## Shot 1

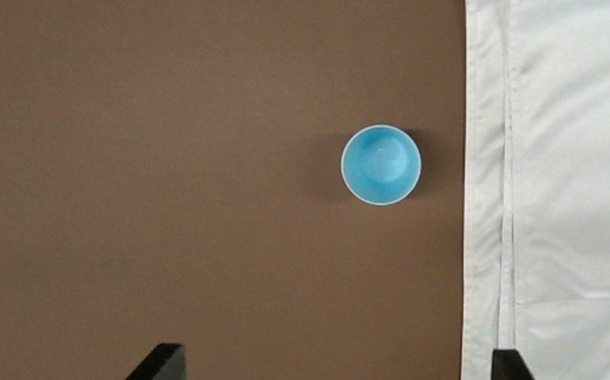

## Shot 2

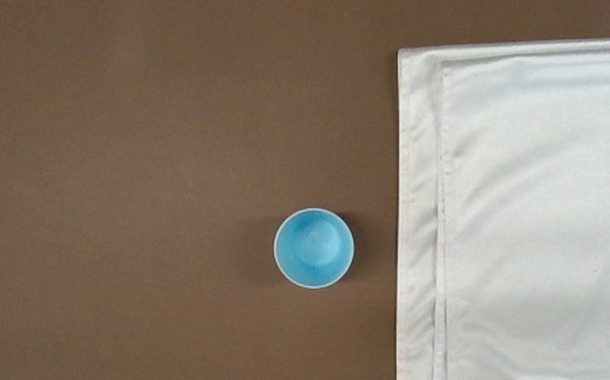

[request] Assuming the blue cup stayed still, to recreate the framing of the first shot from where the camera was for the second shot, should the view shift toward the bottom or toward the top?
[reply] toward the bottom
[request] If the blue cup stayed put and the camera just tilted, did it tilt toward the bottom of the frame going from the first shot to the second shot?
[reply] no
